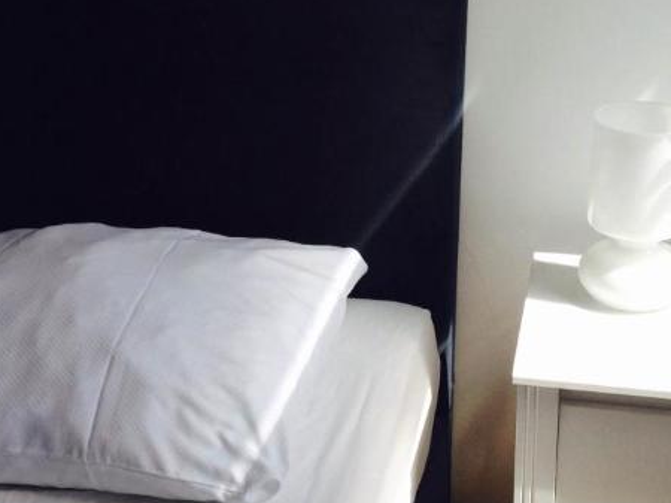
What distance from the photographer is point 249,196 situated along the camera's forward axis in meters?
1.83

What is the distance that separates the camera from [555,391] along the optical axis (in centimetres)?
151

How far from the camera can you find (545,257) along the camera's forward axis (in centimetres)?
179

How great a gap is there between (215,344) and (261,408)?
10 centimetres

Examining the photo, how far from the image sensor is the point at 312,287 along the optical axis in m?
1.61

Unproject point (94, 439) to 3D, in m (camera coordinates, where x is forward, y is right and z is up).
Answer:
(1.44, -0.27, -0.21)

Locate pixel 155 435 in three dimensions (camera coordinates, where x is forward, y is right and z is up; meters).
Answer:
(1.43, -0.20, -0.20)

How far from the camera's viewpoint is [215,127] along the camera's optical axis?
5.93 ft

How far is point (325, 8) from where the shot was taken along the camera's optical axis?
5.64 feet

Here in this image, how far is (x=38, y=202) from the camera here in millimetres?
1905

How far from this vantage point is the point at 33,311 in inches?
60.9

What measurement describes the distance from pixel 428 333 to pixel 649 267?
1.11ft

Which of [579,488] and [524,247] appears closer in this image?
[579,488]

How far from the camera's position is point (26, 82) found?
1.84 m

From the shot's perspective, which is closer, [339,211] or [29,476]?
[29,476]

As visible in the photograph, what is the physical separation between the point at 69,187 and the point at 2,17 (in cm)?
26

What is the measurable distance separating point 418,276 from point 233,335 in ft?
1.35

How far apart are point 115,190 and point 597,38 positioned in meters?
0.71

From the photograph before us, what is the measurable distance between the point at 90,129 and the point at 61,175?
9 cm

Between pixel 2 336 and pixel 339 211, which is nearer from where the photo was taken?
pixel 2 336

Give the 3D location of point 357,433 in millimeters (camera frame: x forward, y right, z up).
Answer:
(1549, 26, -218)
